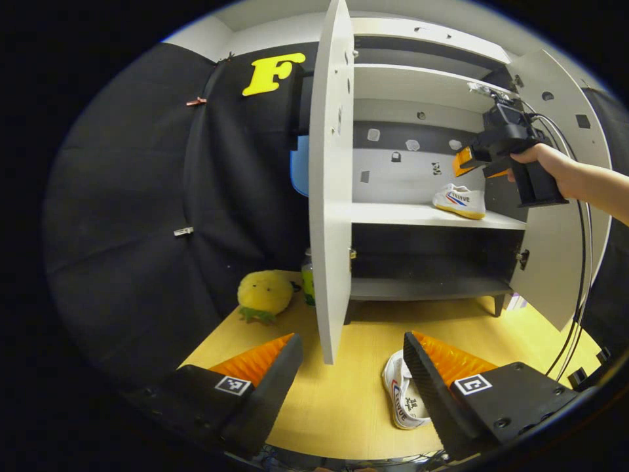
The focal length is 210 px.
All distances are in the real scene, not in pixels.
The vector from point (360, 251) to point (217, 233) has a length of 64.7 cm.
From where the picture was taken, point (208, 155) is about 81.5 cm away.
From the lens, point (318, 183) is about 17.9 cm away.
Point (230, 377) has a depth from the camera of 8.1 cm.
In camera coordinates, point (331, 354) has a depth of 24.2 cm.
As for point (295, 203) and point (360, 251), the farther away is point (295, 203).
